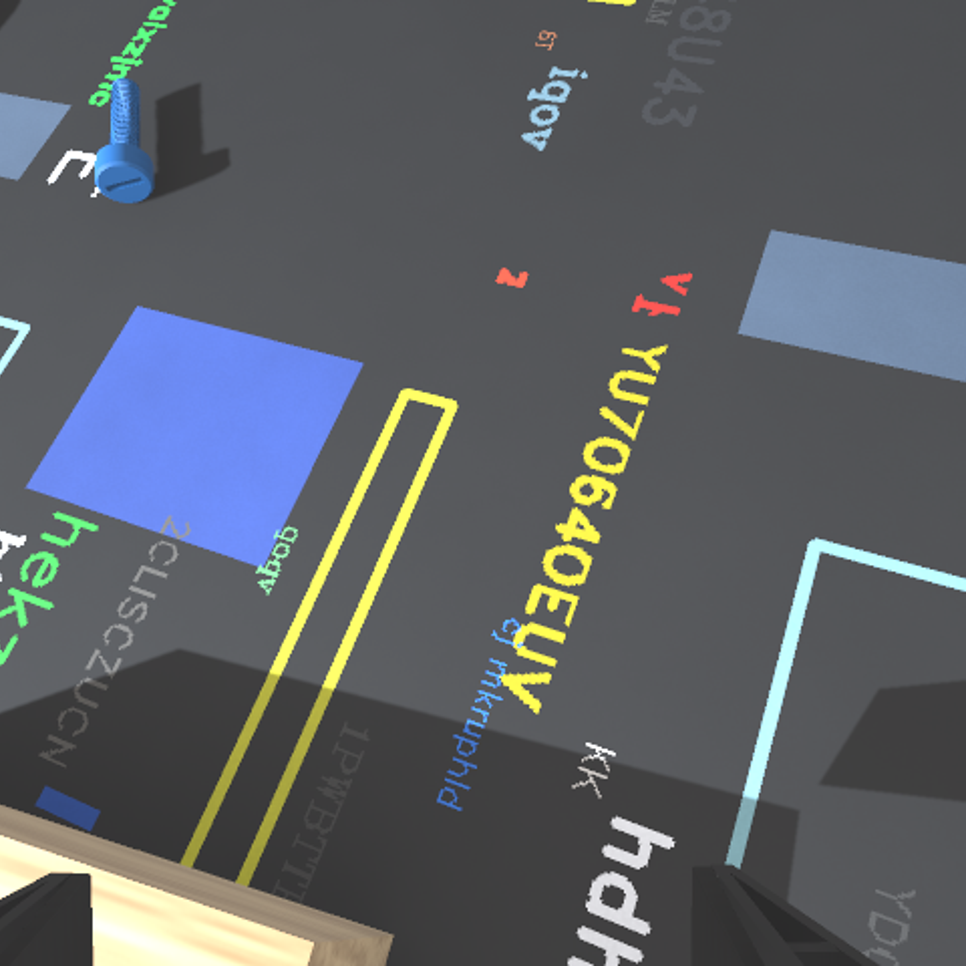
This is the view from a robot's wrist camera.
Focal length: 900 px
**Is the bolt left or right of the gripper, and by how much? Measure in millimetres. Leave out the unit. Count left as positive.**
84

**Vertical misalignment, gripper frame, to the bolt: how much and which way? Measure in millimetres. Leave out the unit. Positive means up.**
136

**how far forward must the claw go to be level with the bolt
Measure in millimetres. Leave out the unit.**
140

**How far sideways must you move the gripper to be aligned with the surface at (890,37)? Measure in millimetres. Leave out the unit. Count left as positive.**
-120

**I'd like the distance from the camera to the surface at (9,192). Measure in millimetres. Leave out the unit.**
266

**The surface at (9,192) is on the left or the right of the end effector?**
left

